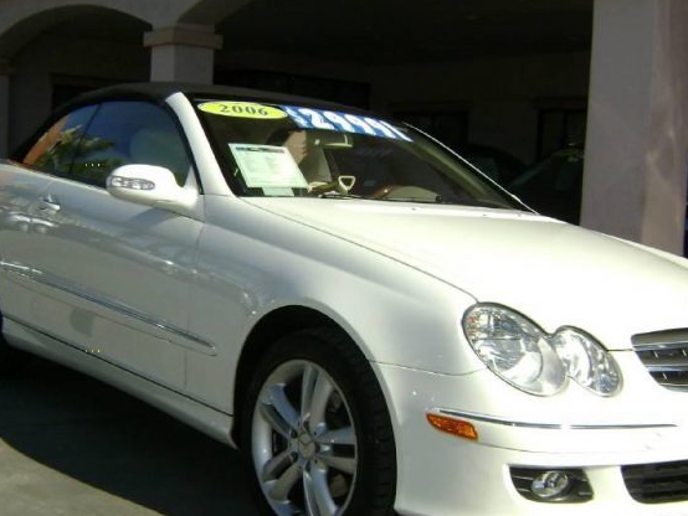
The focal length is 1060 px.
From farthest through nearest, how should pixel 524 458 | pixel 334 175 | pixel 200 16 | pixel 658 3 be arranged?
1. pixel 200 16
2. pixel 658 3
3. pixel 334 175
4. pixel 524 458

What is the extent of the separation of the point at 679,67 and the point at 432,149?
277 centimetres

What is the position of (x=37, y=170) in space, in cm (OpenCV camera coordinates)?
(-150, -43, 522)

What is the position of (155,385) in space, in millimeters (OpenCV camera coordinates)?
(-709, 480, 3989)

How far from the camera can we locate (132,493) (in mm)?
3950

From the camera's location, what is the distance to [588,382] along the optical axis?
298 cm

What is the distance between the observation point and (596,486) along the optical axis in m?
2.97

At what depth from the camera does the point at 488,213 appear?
4.28 meters

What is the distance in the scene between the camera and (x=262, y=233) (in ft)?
11.9

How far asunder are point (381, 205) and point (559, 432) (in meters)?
1.43

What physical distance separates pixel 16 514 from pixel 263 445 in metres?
0.91

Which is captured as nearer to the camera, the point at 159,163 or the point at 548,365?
the point at 548,365

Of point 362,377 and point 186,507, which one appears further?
point 186,507

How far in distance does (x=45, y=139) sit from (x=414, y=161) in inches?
78.8

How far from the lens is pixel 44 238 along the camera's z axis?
4785mm

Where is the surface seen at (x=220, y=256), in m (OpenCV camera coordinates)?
(-0.43, -0.01, 3.71)

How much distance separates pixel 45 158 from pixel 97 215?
3.33 feet

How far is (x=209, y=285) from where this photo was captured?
371 centimetres

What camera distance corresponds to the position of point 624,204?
683 cm

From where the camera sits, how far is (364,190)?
429 centimetres

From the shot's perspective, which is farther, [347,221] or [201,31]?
[201,31]

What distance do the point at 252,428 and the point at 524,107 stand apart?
49.8ft

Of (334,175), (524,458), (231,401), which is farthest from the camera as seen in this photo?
(334,175)
